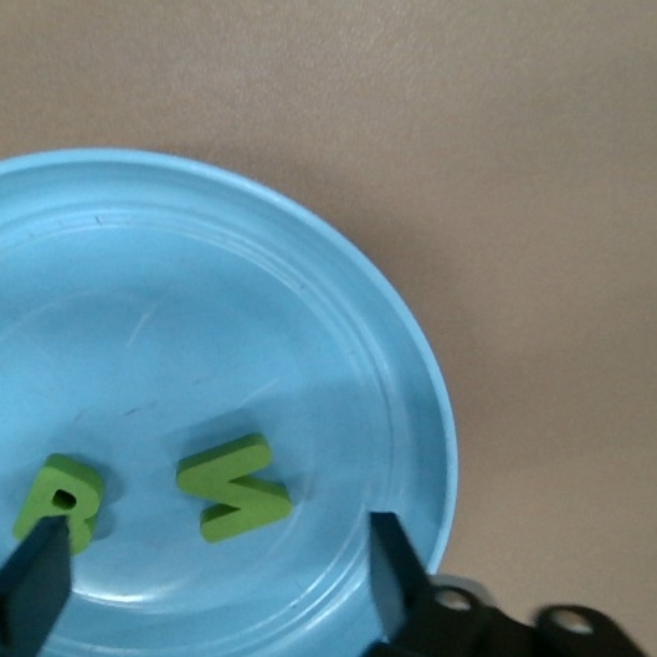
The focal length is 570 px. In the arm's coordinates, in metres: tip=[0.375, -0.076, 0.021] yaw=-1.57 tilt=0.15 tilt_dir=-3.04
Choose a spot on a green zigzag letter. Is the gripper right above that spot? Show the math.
Green zigzag letter: pixel (235, 488)
Going straight down, the gripper lands at: (220, 494)
Offset right in the image ~ 0.004 m
Offset up in the image ~ 0.002 m
Image right, in the arm's axes = (cos(yaw), sin(yaw)) = (cos(-1.57), sin(-1.57)) = (0.001, -1.000)
Image up, in the arm's axes = (-sin(yaw), cos(yaw)) = (1.000, 0.001)
Move = offset right * image right + offset up * image up = 0.004 * (0.001, -1.000) + 0.002 * (1.000, 0.001) = (0.002, -0.004) m
Target = tip + move = (0.375, -0.076) + (0.002, -0.004) = (0.377, -0.080) m
Length of the move = sqrt(0.002**2 + (-0.004)**2) = 0.004 m
Lined up (within 0.02 m)? 0.004 < 0.02, so yes
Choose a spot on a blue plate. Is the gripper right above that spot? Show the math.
Blue plate: pixel (108, 263)
Going straight down, the gripper lands at: (220, 494)
Offset right in the image ~ -0.032 m
Offset up in the image ~ 0.074 m
Image right, in the arm's axes = (cos(yaw), sin(yaw)) = (cos(-1.57), sin(-1.57)) = (0.001, -1.000)
Image up, in the arm's axes = (-sin(yaw), cos(yaw)) = (1.000, 0.001)
Move = offset right * image right + offset up * image up = -0.032 * (0.001, -1.000) + 0.074 * (1.000, 0.001) = (0.074, 0.032) m
Target = tip + move = (0.375, -0.076) + (0.074, 0.032) = (0.449, -0.044) m
Length of the move = sqrt(0.074**2 + 0.032**2) = 0.081 m
Lined up (within 0.02 m)? 0.081 >= 0.02, so no
